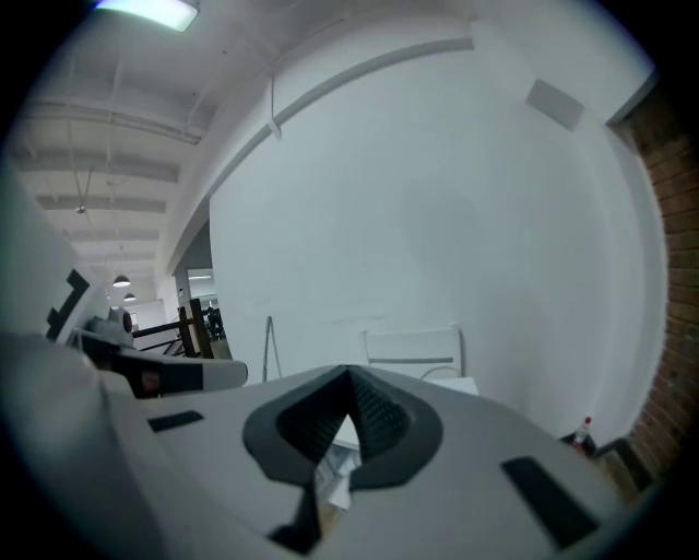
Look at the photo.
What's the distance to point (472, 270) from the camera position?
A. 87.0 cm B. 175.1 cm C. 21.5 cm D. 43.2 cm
D.
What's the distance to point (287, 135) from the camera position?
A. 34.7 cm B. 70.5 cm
B.
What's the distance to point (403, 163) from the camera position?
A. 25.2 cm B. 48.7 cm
B.
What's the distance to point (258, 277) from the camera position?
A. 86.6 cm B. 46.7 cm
A.
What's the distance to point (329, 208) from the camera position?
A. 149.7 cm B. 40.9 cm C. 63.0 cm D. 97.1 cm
C.
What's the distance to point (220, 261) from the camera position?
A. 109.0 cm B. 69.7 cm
A.
